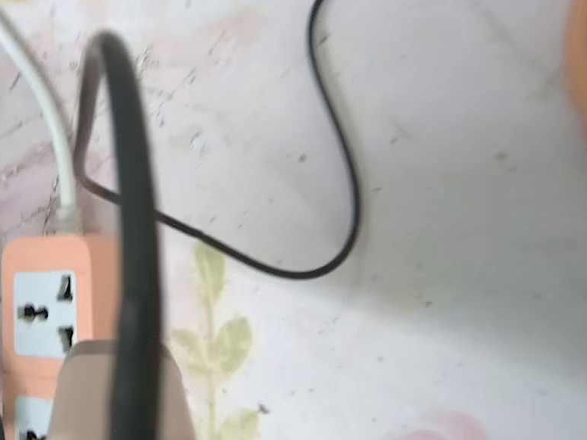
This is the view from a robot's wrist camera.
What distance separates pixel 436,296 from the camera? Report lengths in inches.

Around 7.9 inches.

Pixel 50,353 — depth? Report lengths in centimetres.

Looks like 19.6 centimetres.

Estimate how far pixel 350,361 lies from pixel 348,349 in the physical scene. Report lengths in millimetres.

It comes to 4 millimetres.

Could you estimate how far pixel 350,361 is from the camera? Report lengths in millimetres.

205 millimetres.

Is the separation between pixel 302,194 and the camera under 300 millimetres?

Yes

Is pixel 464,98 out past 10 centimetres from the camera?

Yes

